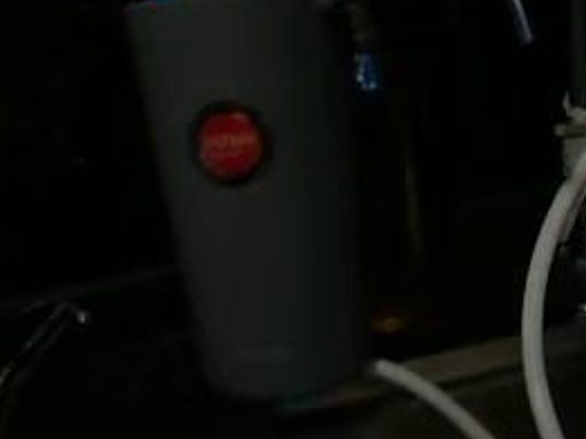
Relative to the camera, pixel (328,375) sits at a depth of 0.540m.
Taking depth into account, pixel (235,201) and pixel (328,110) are 0.073m apart.
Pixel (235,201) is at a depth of 0.500m.
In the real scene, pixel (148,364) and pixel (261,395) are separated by 0.113m, point to point.
